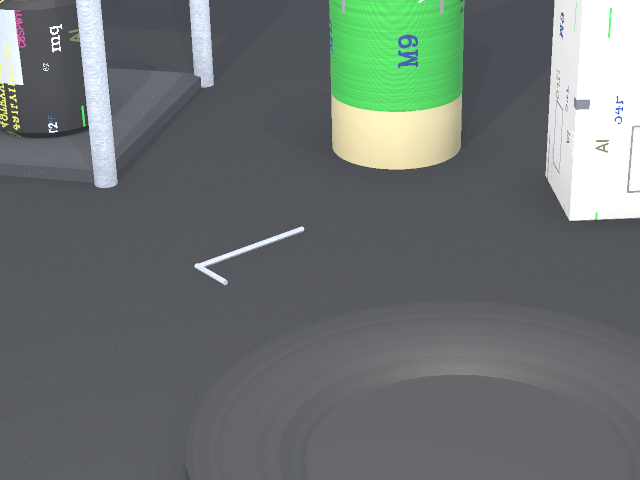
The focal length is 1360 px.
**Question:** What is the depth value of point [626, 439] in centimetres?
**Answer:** 59.3 cm.

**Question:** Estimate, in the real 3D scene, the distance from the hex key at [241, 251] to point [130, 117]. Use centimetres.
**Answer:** 22.8 cm.

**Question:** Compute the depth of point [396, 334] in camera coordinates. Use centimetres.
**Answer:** 66.7 cm.

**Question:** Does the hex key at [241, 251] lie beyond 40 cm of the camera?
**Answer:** Yep.

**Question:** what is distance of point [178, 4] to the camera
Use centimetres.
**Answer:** 126.8 cm.

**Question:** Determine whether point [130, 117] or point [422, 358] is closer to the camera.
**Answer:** Point [422, 358].

